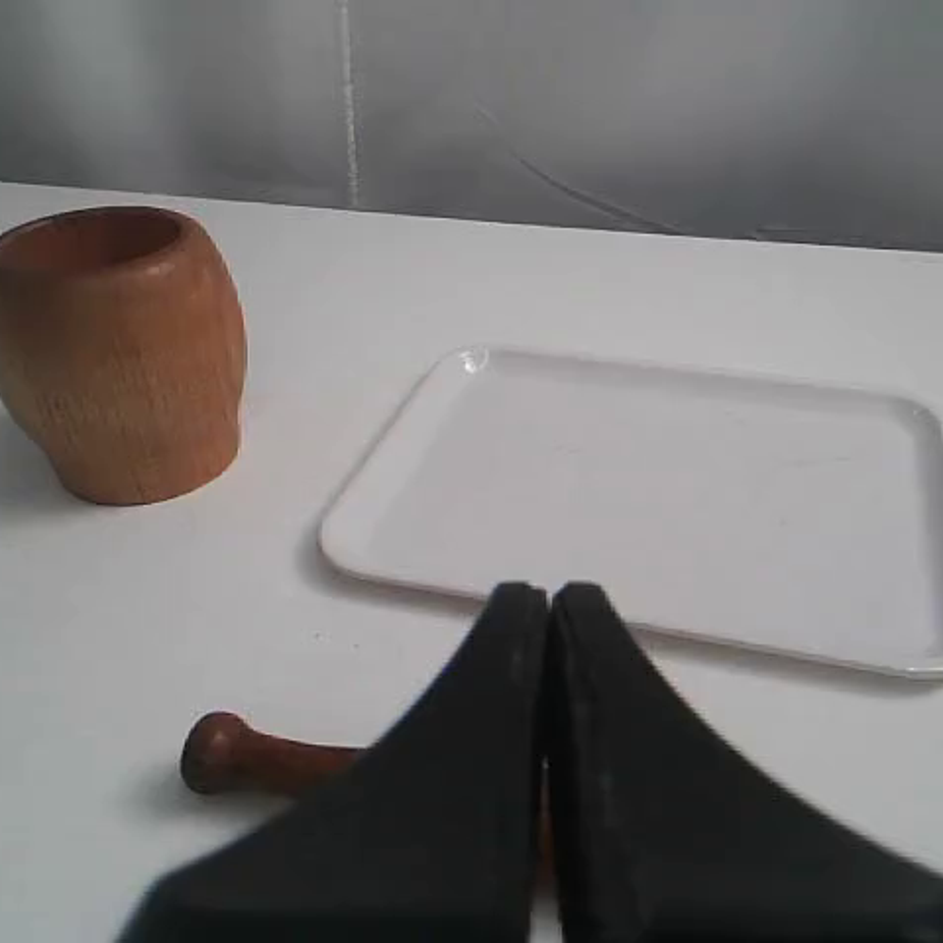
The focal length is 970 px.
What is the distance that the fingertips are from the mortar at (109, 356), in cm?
32.3 centimeters.
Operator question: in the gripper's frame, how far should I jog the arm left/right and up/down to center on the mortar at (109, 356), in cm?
16.7 centimeters left, 3.3 centimeters down.
